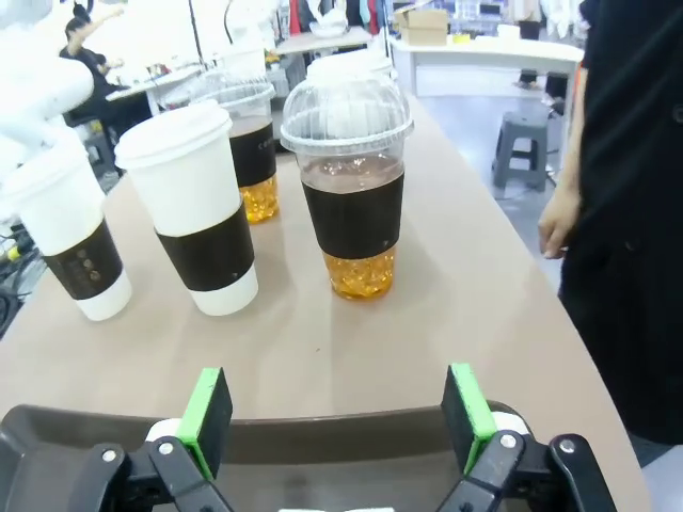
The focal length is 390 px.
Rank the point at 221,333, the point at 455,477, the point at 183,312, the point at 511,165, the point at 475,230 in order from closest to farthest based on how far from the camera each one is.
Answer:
the point at 455,477 < the point at 221,333 < the point at 183,312 < the point at 475,230 < the point at 511,165

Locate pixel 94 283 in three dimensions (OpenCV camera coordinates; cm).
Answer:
(-23.2, 1.6, 31.0)

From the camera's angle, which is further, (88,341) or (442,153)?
(442,153)

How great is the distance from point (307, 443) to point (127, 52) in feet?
8.804

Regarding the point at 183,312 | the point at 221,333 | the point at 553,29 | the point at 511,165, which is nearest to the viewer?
the point at 221,333

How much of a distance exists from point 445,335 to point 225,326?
18.0 cm

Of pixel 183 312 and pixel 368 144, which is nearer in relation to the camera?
pixel 368 144

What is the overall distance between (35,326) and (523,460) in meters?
0.468

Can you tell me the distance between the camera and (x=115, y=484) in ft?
0.237

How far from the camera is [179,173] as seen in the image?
0.762 feet

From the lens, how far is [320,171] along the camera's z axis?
23.9cm

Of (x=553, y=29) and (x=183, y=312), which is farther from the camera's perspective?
(x=553, y=29)

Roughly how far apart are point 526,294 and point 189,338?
0.291m

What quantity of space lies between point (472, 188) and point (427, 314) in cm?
22.5

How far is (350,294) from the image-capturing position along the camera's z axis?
321 mm

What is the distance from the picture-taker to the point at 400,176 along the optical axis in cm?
26.1

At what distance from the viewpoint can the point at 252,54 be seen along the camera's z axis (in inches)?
25.93

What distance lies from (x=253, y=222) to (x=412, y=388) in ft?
0.918

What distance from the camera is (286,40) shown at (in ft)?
9.184

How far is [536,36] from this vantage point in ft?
11.642

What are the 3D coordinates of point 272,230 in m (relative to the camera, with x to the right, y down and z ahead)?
(-0.077, -0.039, 0.425)

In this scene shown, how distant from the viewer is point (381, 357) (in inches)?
10.85

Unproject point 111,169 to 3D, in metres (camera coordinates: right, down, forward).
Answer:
(-2.135, -0.900, 3.059)
